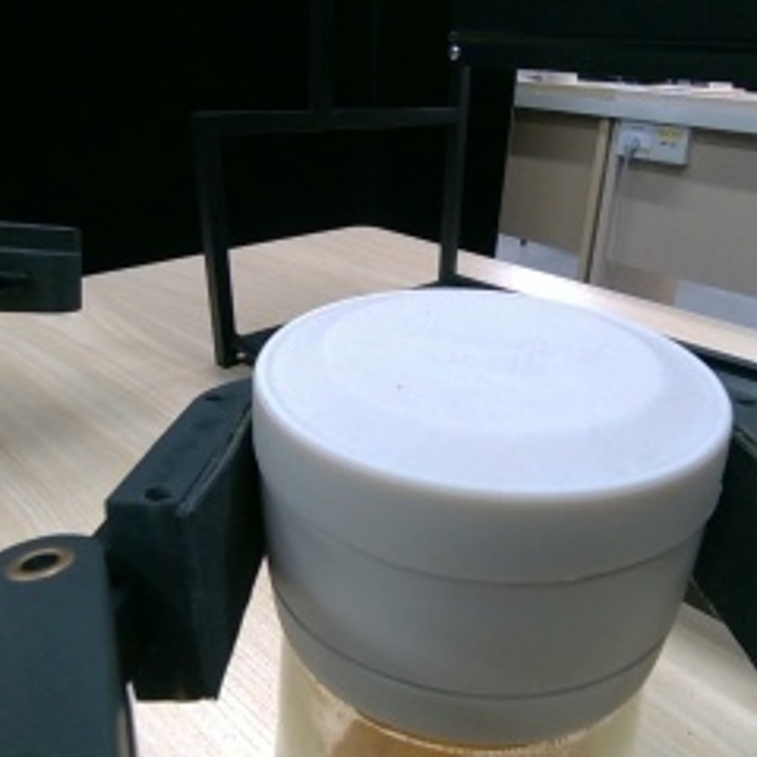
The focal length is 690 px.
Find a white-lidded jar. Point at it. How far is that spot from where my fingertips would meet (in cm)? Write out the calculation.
Where the fingertips would meet: at (463, 419), depth ~ 11.2 cm
White-lidded jar: at (430, 509), depth ~ 6.6 cm
Forward = object depth - fingertip depth = 6.6 - 11.2 = -4.6 cm
Right of the fingertips ~ -0.7 cm
Down from the fingertips ~ 0.6 cm
Straight-line distance = sqrt(forward**2 + right**2 + down**2) = sqrt((-4.6)**2 + (-0.7)**2 + 0.6**2) = 4.7 cm
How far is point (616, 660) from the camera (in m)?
0.076
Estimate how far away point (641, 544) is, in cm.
7.0
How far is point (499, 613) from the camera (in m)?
0.069
